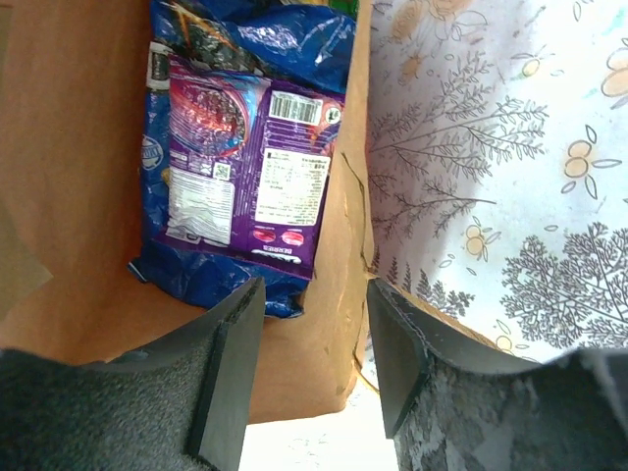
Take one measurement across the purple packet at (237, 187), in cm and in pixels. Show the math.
Physical size ≈ 14.8 cm
Edge pixels: (225, 254), (258, 77)
Apparent size = √((258 − 225)² + (254 − 77)²) = 180 px
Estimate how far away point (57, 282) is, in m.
0.266
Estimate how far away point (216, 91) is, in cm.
26.6
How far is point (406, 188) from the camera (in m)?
0.257
